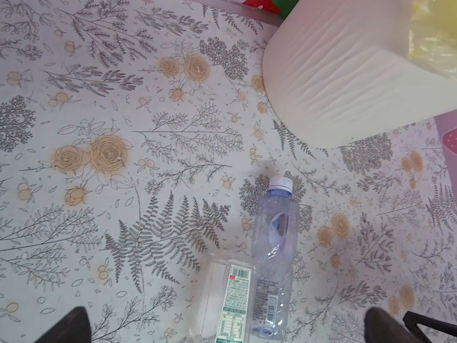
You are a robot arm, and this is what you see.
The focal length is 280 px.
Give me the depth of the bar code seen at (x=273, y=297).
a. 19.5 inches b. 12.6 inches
b
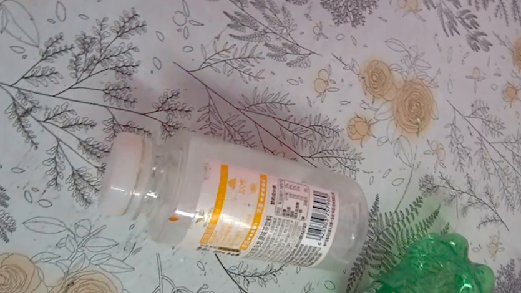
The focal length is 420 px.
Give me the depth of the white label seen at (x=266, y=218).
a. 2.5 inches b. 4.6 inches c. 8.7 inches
c
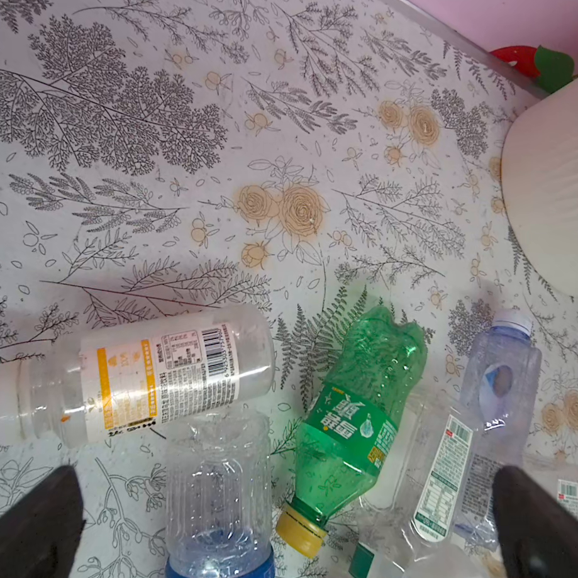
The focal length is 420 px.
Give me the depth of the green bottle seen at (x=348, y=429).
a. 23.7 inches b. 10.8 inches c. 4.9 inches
b
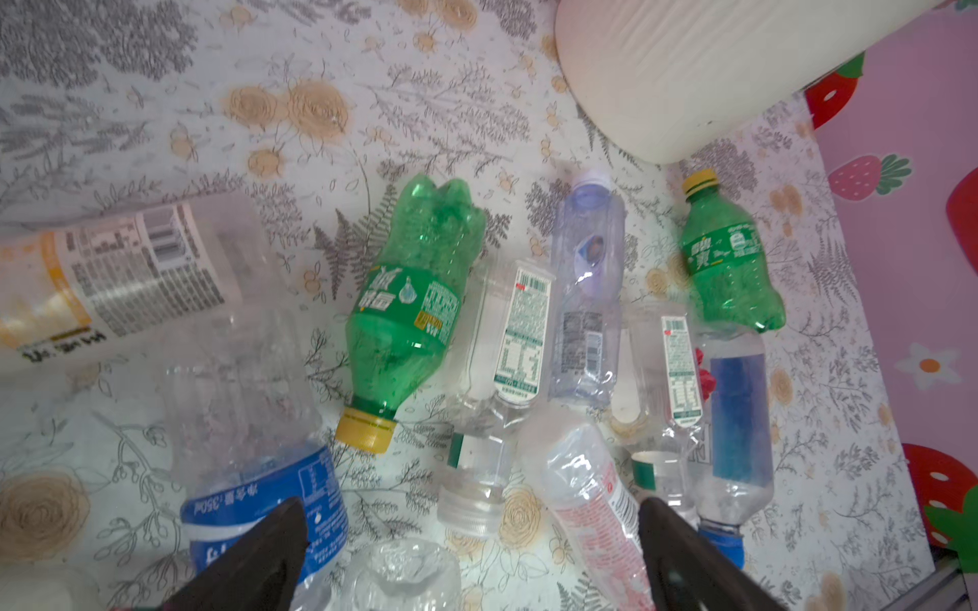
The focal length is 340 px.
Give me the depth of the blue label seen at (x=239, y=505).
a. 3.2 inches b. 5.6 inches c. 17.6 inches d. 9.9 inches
b
